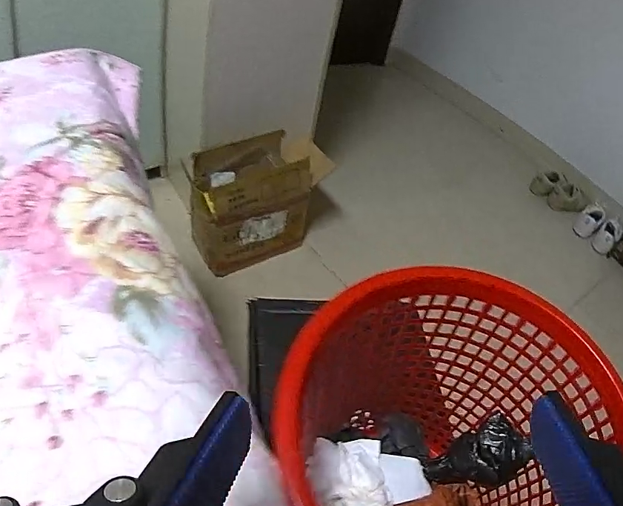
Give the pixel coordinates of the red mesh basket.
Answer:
(454,444)

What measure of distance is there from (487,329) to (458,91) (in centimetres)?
199.9

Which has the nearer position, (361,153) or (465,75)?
(361,153)

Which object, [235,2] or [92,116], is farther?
[235,2]

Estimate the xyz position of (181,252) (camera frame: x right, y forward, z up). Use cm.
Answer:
(-33.1, 113.3, 0.5)

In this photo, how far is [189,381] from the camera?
176 millimetres

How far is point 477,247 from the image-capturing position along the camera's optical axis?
1303 mm

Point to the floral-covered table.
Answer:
(17, 252)

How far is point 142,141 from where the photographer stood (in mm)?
1215

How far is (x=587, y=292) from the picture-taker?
122.8 centimetres

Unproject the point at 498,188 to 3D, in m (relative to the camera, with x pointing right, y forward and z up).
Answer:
(0.674, 1.560, 0.244)

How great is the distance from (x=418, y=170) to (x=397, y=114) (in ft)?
1.380

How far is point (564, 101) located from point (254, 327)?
5.602ft

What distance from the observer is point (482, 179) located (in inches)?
62.25

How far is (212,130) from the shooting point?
1.009 metres

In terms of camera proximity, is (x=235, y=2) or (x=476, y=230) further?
(x=476, y=230)

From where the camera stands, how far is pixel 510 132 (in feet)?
6.033

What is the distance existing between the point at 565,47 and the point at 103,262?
1866 millimetres

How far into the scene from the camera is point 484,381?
0.308 meters
